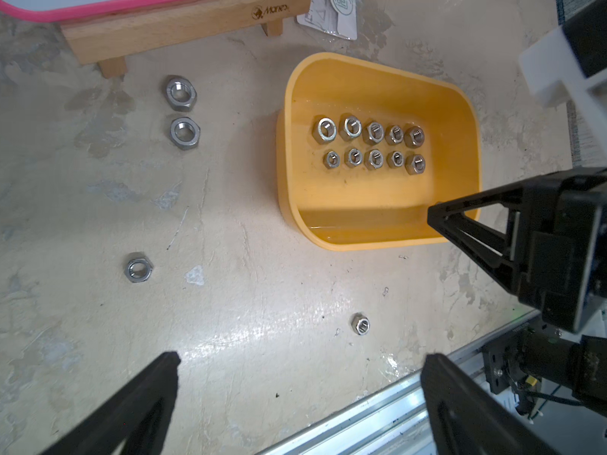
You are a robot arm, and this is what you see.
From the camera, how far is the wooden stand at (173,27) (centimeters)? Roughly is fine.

Close to 18 centimeters.

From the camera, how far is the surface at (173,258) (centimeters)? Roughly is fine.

Close to 23 centimeters.

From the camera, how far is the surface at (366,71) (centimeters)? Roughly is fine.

Close to 24 centimeters.

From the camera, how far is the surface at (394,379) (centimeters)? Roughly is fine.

Close to 32 centimeters.

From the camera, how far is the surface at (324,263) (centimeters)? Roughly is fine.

Close to 29 centimeters.

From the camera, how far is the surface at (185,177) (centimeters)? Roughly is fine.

Close to 23 centimeters.

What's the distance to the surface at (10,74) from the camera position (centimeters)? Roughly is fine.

It's roughly 19 centimeters from the lens.

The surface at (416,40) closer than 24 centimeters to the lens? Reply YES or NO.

NO

